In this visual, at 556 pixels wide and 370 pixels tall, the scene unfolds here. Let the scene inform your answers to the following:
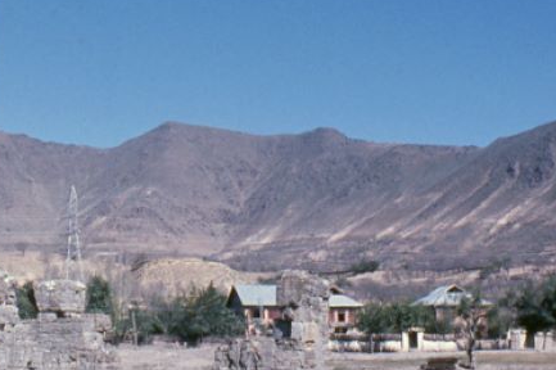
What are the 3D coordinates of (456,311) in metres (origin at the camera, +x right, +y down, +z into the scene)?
(10.71, 7.61, 70.51)

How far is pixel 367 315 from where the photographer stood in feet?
250

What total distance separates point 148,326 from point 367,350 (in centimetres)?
1509

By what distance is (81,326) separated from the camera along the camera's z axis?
2296cm

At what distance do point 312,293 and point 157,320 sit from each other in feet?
169

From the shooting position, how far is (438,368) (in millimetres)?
54143

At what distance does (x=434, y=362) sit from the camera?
54707 millimetres

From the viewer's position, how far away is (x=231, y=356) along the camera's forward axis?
19.5m

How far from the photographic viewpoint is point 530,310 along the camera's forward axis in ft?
238

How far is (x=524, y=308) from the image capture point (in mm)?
72937

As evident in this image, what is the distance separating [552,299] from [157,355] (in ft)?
83.0

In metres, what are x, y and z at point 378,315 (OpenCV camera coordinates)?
(6.47, 8.43, 75.70)

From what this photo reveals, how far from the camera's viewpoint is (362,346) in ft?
242

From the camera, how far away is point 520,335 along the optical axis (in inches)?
3057

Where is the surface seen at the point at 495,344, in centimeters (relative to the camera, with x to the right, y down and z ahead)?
(1398, 1032, 7574)

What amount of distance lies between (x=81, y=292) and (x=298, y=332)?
512cm
